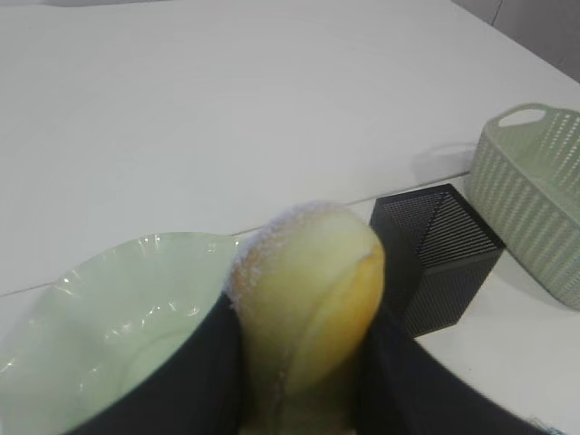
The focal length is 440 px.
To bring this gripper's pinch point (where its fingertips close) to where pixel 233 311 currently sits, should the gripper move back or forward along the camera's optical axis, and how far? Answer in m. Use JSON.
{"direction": "back", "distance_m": 0.018}

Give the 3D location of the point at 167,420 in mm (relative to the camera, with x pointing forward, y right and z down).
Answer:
(64, -18, 31)

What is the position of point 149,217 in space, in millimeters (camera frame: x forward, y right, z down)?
(457, -144, 15)

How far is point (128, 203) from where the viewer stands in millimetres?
468

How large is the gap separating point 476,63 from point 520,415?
1.931 feet

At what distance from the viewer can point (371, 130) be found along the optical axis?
1.961 feet

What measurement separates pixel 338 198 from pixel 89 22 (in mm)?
526

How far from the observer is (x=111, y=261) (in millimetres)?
346

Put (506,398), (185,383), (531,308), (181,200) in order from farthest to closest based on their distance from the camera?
(181,200) → (531,308) → (506,398) → (185,383)

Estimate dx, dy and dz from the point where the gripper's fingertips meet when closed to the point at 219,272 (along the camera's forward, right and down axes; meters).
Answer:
(0.253, -0.062, 0.027)

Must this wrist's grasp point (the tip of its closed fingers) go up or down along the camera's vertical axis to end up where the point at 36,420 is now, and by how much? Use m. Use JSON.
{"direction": "down", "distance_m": 0.105}

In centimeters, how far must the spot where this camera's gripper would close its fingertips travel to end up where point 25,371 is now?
25.7

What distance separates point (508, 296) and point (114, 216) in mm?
394

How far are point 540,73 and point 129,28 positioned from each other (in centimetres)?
68.5

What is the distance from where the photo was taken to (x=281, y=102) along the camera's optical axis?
0.62 m

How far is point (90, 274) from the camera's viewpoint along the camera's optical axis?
33.6 centimetres

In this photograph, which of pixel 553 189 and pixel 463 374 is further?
pixel 553 189

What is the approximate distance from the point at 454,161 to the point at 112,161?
1.358 ft

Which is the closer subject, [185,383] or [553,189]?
[185,383]

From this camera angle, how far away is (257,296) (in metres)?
0.09

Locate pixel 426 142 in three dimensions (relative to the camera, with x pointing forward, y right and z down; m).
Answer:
(0.591, 0.179, -0.079)

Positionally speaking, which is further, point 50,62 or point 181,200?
point 50,62

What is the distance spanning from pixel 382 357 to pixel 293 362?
0.058 ft

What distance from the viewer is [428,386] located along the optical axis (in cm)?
7.4

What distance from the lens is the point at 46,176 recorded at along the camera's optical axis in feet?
1.58

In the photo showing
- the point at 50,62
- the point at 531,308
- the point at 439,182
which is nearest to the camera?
the point at 531,308

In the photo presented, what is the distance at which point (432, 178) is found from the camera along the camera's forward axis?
1.781 ft
